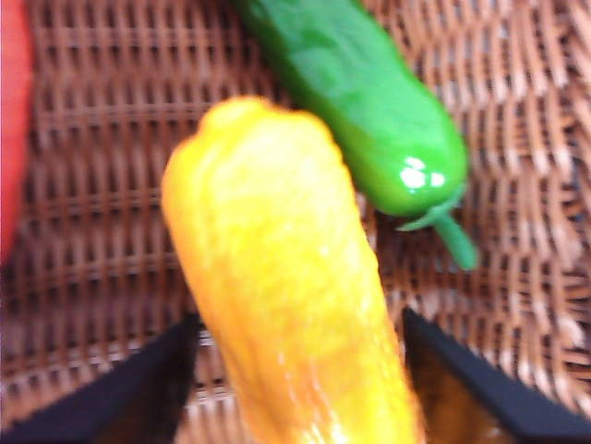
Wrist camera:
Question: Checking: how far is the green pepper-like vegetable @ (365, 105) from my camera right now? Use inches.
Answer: 4.3 inches

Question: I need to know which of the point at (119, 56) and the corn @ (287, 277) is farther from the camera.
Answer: The point at (119, 56)

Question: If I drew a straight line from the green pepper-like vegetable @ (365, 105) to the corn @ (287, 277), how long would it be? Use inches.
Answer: 2.0 inches

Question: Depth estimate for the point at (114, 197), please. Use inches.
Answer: 4.9 inches

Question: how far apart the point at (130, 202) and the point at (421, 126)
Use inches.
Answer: 3.4 inches

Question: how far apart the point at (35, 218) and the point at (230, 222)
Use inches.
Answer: 2.7 inches

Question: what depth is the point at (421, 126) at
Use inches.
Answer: 4.2 inches

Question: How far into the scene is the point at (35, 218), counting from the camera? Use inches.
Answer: 4.7 inches

